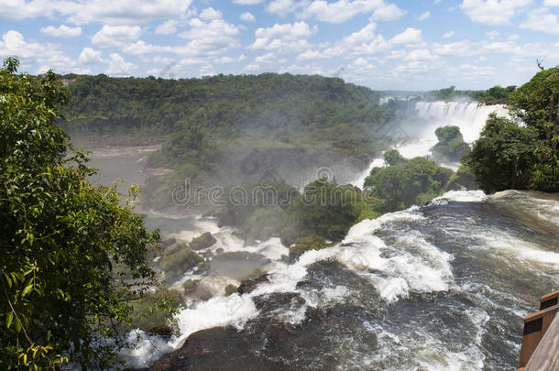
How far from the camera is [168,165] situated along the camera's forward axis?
50688mm

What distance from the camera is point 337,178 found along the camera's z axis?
157 ft

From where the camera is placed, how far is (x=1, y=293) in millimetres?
3043

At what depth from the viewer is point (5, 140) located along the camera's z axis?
3568mm

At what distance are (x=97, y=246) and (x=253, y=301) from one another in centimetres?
517

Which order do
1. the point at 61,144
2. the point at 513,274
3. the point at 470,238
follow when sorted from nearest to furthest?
the point at 61,144 < the point at 513,274 < the point at 470,238

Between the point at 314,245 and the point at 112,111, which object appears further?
the point at 112,111

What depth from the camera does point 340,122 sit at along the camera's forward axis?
73.0 m

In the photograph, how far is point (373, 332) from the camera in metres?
7.30

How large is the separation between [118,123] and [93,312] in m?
73.5

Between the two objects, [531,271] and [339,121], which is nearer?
[531,271]

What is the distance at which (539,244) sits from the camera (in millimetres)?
10438

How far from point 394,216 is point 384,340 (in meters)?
7.94

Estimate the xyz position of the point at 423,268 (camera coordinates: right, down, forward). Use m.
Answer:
(4.14, 2.39, 9.65)

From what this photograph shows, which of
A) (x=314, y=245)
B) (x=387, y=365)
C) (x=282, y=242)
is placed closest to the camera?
(x=387, y=365)

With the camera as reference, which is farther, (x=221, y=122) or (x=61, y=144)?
(x=221, y=122)

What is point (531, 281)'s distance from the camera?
8.57 meters

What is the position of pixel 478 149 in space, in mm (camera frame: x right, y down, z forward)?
(9928, -1780, 16750)

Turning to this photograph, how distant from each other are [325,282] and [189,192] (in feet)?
109

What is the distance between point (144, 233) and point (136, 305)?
12.0m

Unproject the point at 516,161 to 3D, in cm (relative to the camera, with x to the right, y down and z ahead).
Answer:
(1101, -111, 1563)

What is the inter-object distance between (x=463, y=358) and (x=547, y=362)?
20.3 feet

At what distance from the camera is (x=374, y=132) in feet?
209
